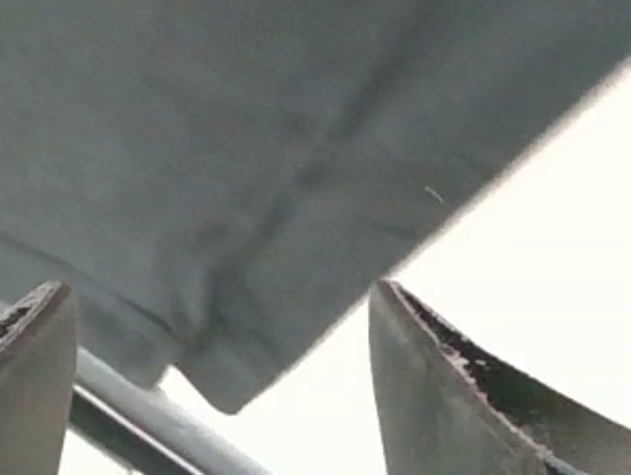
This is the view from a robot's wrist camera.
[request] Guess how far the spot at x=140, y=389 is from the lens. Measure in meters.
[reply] 0.302 m
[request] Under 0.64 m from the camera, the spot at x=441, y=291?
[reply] Yep
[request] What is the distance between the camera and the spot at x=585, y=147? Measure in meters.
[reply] 0.240 m
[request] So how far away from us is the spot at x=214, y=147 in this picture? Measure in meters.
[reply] 0.243 m
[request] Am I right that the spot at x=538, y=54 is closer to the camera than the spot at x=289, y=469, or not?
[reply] Yep
